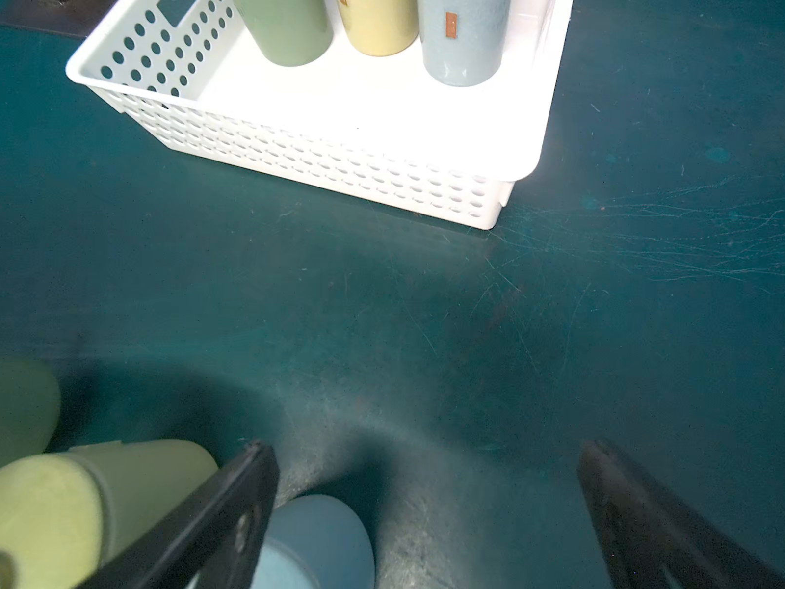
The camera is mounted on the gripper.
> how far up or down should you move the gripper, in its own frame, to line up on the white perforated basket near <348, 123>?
Move 7.3 centimeters up.
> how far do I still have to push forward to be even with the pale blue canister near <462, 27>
That'd be 25.9 centimeters.
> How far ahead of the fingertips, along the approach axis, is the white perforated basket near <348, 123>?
Around 28.3 centimeters forward.
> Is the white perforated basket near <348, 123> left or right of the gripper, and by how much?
Around 7.2 centimeters to the left.
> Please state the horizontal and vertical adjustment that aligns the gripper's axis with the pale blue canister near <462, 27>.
Move the gripper 3.1 centimeters to the right and 14.0 centimeters up.
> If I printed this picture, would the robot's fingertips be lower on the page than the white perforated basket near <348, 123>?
Yes.
